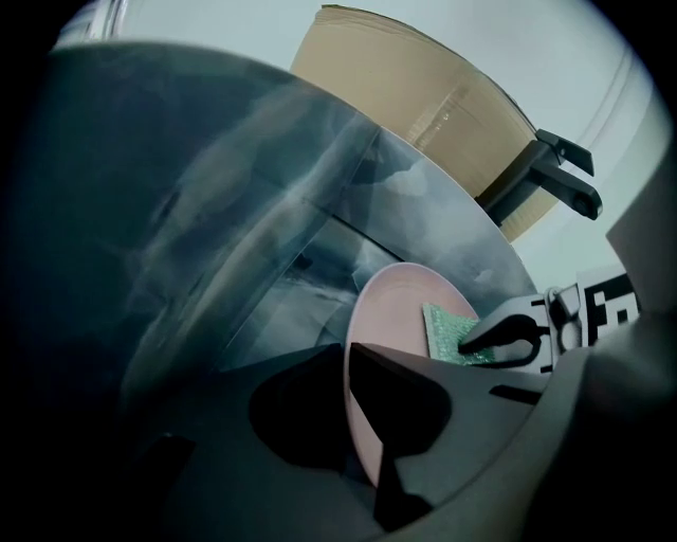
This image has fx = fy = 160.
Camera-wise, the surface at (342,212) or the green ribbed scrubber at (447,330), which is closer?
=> The nearer one is the green ribbed scrubber at (447,330).
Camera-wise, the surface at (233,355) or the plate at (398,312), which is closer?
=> The nearer one is the surface at (233,355).
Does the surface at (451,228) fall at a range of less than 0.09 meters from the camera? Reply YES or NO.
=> NO
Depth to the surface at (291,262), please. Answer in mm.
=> The surface at (291,262) sits about 141 millimeters away.
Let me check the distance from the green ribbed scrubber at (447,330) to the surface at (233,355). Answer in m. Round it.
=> Best guess: 0.21 meters.
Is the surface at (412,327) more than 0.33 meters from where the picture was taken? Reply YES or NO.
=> NO
